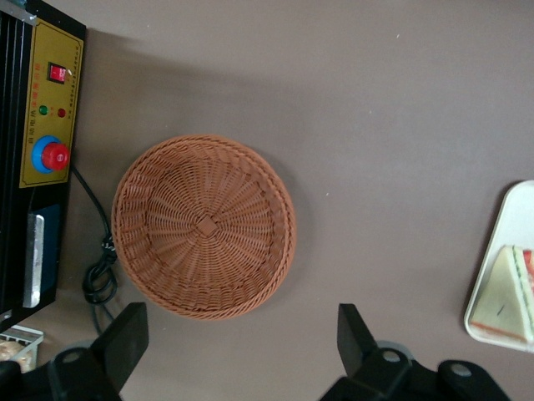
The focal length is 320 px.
Input: Can you tell whether the basket at pixel (204, 230) is broader than 20 inches? (yes/no)
Output: No.
Input: Distance of the sandwich at pixel (503, 312) from the lens (inches)?
Output: 18.5 inches.
